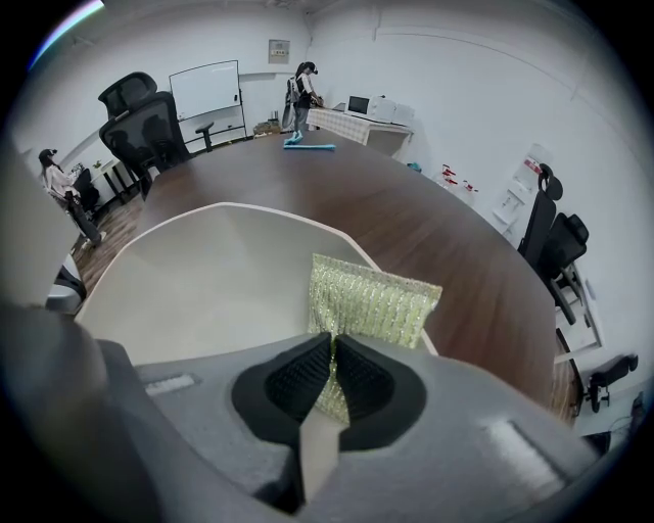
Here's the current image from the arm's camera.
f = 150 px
Q: what depth is the sponge at (373, 301) at
I need it in millimetres. Tell me briefly.
A: I'd estimate 110 mm.
Q: whether the surface at (458, 171) is farther from the viewer than the surface at (356, 188)
A: Yes.
Q: I want the one farther from the camera, the surface at (220, 299) or the surface at (313, 242). Tell me briefly.
A: That would be the surface at (220, 299).
Q: The surface at (220, 299) from the sponge at (373, 301), distance? I need it in millimetres. Tell me briefly.
A: Around 173 mm.
